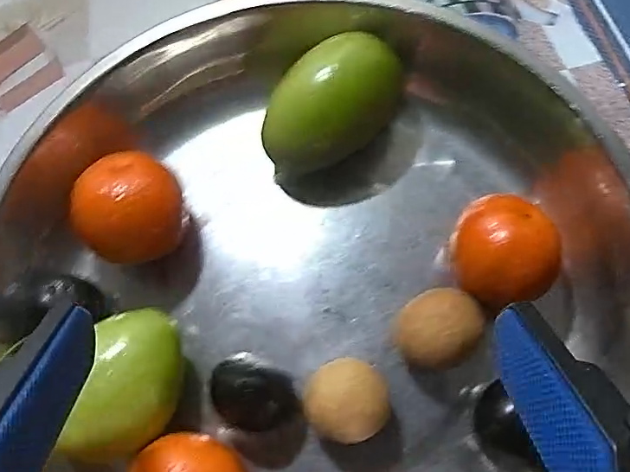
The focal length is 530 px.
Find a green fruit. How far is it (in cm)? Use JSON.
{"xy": [337, 96], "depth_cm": 17.3}
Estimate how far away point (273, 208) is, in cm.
19.2
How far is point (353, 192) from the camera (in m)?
0.192
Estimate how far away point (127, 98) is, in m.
0.193
